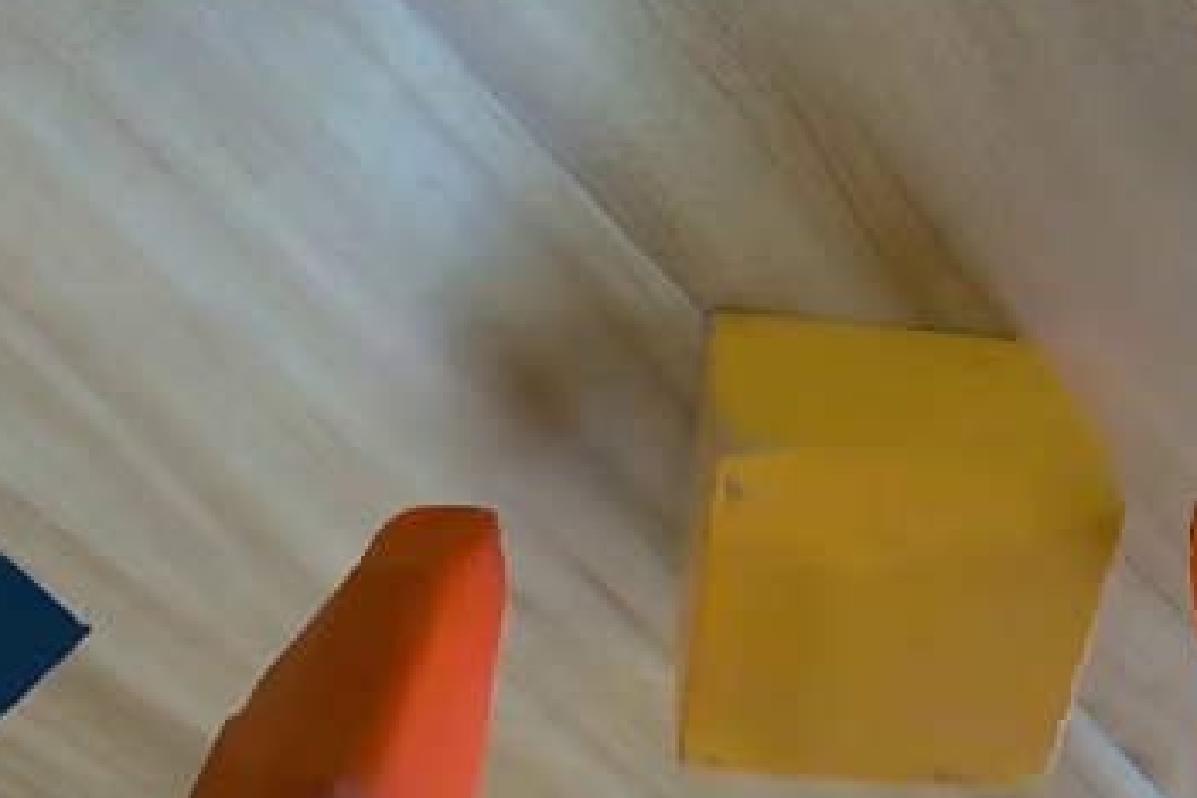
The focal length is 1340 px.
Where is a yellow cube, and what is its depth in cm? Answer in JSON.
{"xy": [881, 550], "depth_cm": 12.8}
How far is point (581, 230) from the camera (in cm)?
15.2
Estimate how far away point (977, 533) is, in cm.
12.8
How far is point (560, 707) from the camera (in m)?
0.183
